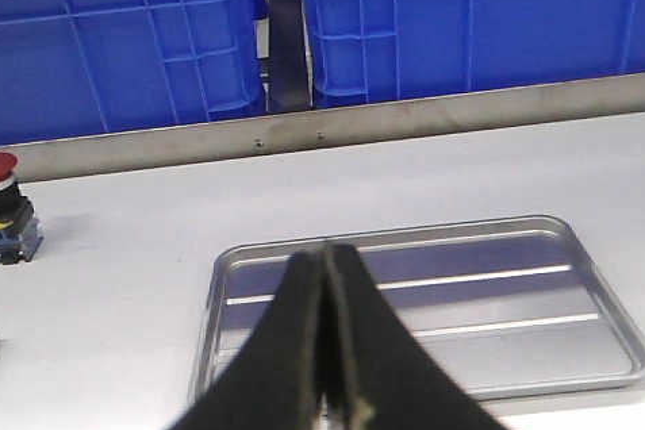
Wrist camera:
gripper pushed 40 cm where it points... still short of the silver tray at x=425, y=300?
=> No.
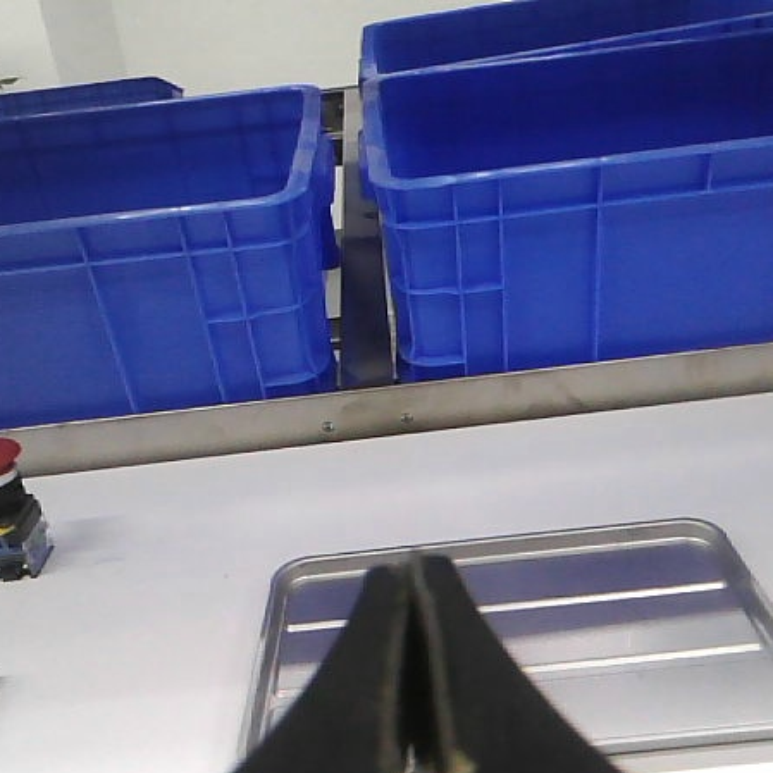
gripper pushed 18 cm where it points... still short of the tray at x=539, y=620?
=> Yes.
